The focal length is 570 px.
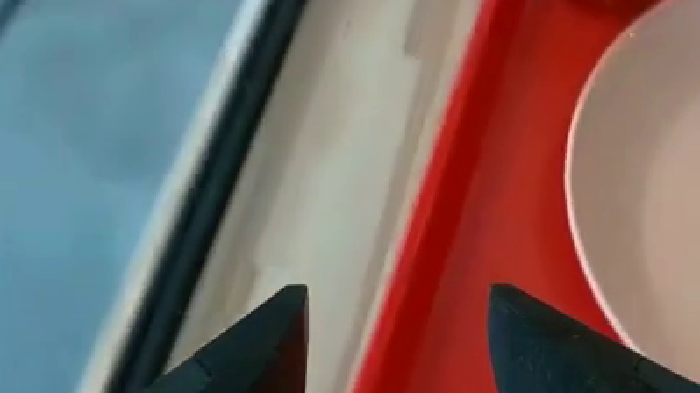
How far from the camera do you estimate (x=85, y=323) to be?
127.6 centimetres

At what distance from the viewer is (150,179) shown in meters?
1.386

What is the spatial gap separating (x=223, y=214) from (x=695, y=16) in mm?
271

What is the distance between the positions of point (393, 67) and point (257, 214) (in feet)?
0.397

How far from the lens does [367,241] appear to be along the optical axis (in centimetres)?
30.8

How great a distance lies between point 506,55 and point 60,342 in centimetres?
126.7

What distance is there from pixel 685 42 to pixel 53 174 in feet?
4.852

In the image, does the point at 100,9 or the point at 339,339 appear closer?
the point at 339,339

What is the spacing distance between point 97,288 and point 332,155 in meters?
1.151

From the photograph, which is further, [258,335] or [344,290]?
[344,290]

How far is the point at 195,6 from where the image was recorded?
1566 millimetres

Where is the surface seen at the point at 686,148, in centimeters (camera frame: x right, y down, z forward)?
(17.1, -2.4, 28.7)

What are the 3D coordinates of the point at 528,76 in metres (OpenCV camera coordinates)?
(0.103, -0.069, 0.327)

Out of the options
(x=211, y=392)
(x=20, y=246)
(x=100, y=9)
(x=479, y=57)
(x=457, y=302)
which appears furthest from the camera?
(x=100, y=9)

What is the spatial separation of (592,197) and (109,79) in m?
1.498

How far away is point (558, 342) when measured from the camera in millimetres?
79

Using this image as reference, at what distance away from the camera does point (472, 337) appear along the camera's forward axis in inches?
10.94

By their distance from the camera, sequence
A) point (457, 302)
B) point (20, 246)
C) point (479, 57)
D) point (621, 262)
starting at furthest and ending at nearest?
point (20, 246) > point (479, 57) > point (457, 302) > point (621, 262)

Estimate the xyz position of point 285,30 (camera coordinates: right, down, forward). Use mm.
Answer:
(-41, -104, 361)

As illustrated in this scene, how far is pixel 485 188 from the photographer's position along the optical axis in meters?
0.306

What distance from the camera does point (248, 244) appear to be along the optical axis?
0.320 metres

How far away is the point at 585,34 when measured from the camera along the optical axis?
1.085ft

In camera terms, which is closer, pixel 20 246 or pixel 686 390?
pixel 686 390
